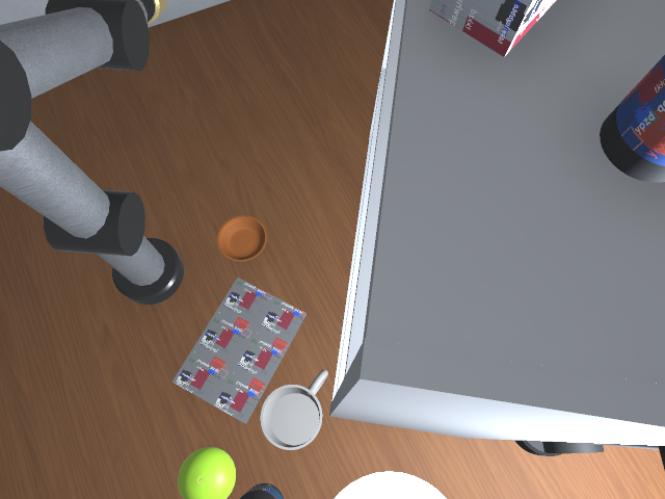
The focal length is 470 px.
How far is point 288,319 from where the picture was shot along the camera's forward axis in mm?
706

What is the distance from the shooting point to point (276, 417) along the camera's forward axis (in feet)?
2.170

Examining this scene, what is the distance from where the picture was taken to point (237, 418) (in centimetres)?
65.4

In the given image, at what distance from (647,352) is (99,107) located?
0.898 metres

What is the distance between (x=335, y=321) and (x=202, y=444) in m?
0.252

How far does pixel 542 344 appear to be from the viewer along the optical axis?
0.210 m

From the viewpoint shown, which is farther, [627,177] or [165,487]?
[165,487]

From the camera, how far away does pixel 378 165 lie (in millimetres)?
426

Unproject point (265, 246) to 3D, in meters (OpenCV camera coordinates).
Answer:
(-0.108, -0.004, 0.758)

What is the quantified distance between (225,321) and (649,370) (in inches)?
22.86

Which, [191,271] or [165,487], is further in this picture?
[191,271]

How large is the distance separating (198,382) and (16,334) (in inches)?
11.25

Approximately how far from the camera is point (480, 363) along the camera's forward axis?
8.08 inches

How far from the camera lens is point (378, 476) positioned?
0.625 meters

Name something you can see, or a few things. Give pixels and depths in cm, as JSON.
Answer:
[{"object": "mug", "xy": [293, 415], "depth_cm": 66.3}, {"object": "bowl", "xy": [241, 238], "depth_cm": 75.7}, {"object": "book", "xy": [240, 349], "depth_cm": 68.8}]

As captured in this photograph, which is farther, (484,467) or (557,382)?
(484,467)

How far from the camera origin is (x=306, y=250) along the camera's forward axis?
0.758 meters

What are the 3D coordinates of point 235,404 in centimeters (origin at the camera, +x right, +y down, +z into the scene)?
(-13.6, 21.8, 66.0)
